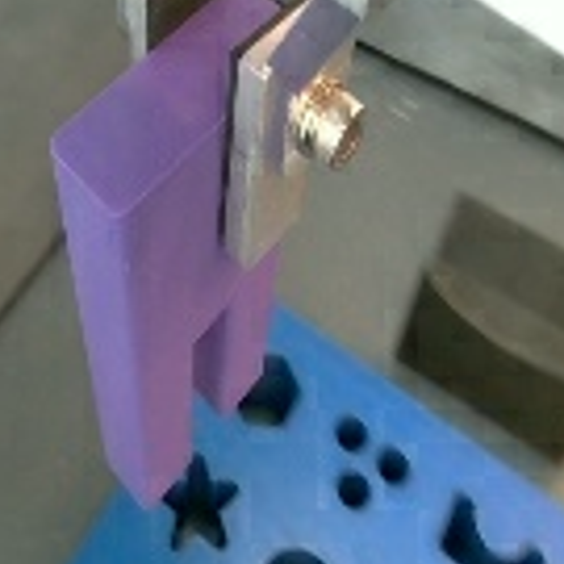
Query: Range to the spot at (219, 369), in cm? Answer in a sentence.
Result: The scene depth at the spot at (219, 369) is 20.5 centimeters.
Query: Along the camera's depth axis, how much farther is the spot at (277, 365) than the spot at (144, 440), in cm? Answer in a sentence.
Result: Subtracting the depth of the spot at (144, 440) from that of the spot at (277, 365) gives 23.8 centimeters.
Query: Of the spot at (444, 495) and the spot at (432, 185), is the latter farther from the camera? Return a boolean.
Result: true
Query: How far do you reckon the spot at (403, 286) is from the spot at (432, 185), in cm? Answer in a sentence.
Result: The estimated distance from the spot at (432, 185) to the spot at (403, 286) is 8.7 centimeters.
